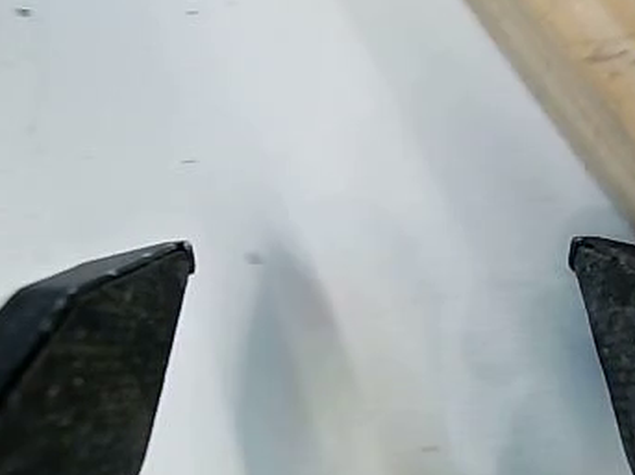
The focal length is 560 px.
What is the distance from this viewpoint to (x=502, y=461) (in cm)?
9.4

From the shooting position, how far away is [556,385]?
94mm

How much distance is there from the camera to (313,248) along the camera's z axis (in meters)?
0.124

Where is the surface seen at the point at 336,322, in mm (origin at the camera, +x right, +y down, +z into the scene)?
(4, 18, 116)

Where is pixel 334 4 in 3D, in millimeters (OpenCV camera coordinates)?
(5, -60, 145)

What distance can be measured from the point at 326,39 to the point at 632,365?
105 mm

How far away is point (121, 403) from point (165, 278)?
2.2cm

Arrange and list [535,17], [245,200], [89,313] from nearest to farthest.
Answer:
[89,313] → [535,17] → [245,200]

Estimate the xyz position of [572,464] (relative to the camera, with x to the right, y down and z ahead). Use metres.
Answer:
(0.042, 0.038, 0.089)

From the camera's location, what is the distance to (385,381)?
0.108 meters

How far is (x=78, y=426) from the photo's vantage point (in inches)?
2.71

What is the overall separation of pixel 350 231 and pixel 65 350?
6.7 cm

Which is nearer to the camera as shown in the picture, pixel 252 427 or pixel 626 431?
pixel 626 431

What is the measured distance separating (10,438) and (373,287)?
0.071 meters

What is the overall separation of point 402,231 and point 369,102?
34mm

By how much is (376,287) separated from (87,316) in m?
0.059

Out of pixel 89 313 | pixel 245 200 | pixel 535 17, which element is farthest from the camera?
pixel 245 200

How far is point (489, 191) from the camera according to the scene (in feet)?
0.360

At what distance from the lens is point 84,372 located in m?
0.070

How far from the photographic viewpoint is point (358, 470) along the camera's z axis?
10.5 centimetres

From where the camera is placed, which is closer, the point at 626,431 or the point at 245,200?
the point at 626,431

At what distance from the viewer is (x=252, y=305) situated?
126 millimetres

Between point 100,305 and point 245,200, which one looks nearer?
point 100,305
